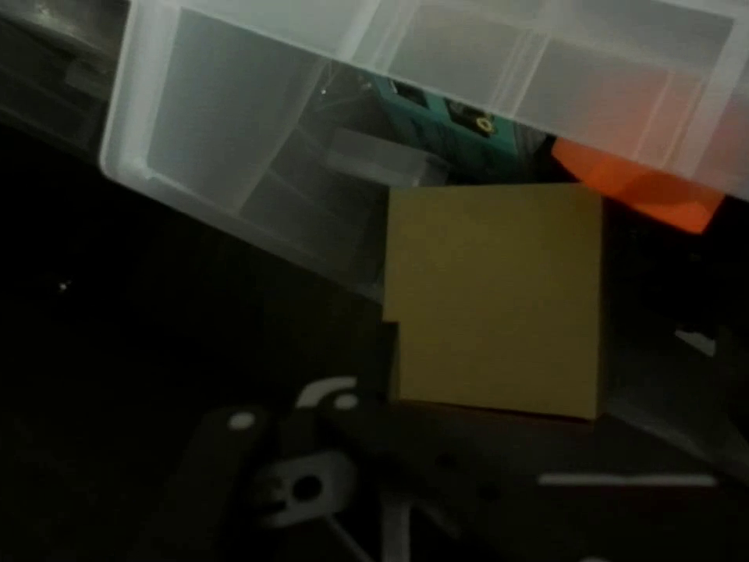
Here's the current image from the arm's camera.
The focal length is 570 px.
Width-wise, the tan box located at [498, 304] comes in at 10 cm.
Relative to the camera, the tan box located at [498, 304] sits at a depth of 25 cm.
